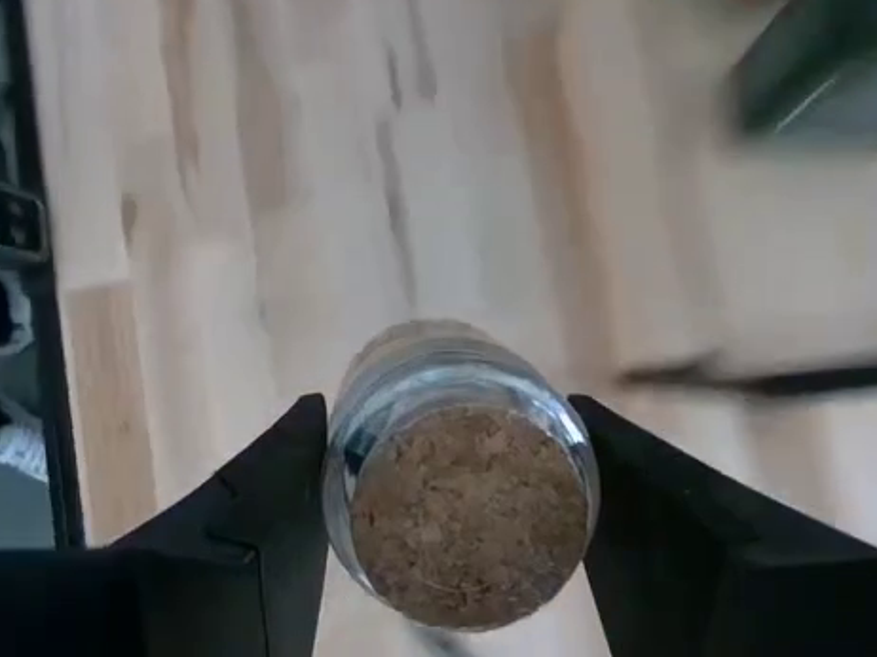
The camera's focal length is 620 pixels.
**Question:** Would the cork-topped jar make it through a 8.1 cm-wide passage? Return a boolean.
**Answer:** true

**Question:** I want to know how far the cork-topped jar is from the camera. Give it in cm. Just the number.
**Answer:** 8.1

